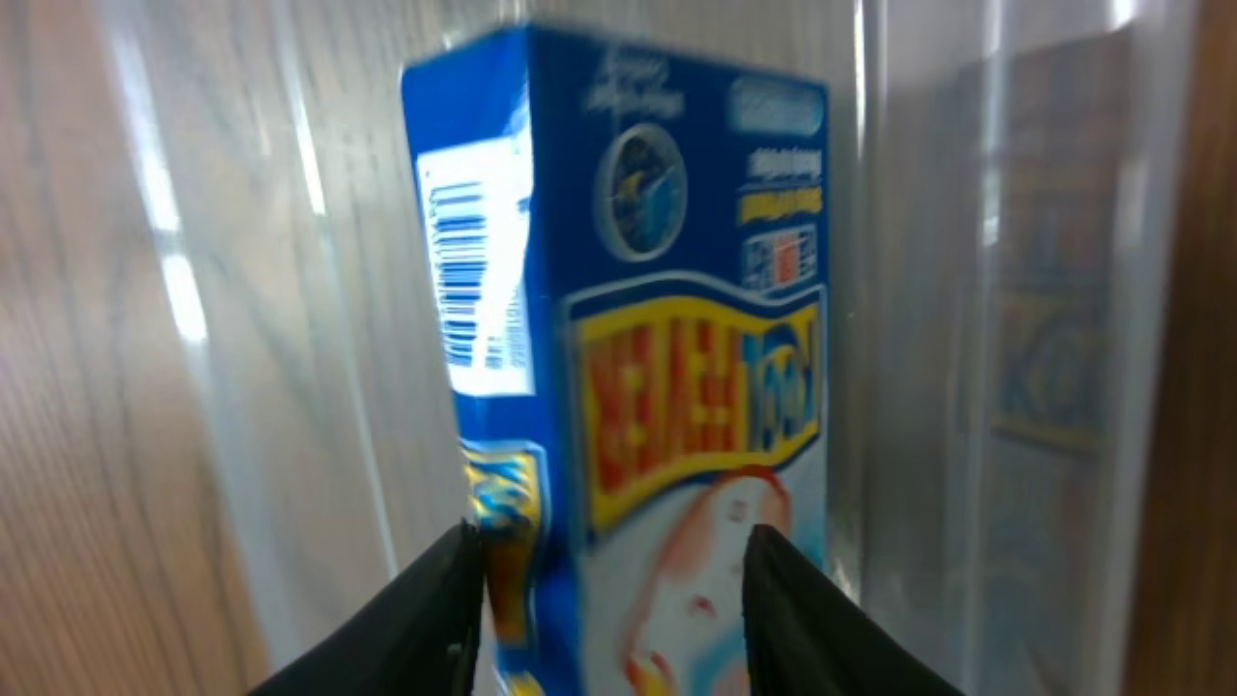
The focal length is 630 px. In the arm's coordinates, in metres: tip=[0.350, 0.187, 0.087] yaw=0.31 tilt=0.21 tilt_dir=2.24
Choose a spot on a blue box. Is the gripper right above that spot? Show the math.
Blue box: pixel (621, 157)
Going straight down, the gripper lands at: (611, 575)
Offset right in the image ≈ 0.002 m
Offset up in the image ≈ 0.060 m
Image right, in the arm's axes = (cos(yaw), sin(yaw)) = (cos(0.31), sin(0.31)) = (0.952, 0.305)
Image up, in the arm's axes = (-sin(yaw), cos(yaw)) = (-0.305, 0.952)
Move = offset right * image right + offset up * image up = 0.002 * (0.952, 0.305) + 0.060 * (-0.305, 0.952) = (-0.016, 0.058) m
Goal = tip + move = (0.350, 0.187) + (-0.016, 0.058) = (0.334, 0.245) m
Distance to move = sqrt((-0.016)^2 + 0.058^2) = 0.060 m
Lined up (within 0.02 m)? 0.060 >= 0.02, so no
